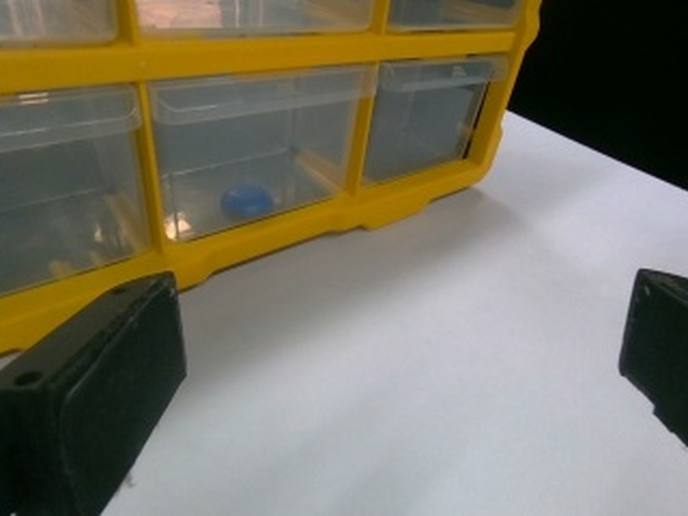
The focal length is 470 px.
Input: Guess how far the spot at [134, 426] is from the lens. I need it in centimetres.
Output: 7.6
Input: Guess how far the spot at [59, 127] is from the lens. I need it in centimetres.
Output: 15.7
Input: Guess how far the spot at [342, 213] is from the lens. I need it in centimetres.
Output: 27.9
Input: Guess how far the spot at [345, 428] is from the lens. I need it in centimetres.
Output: 19.1
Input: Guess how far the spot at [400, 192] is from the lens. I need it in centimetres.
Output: 30.3
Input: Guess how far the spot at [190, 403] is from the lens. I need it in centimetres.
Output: 19.0
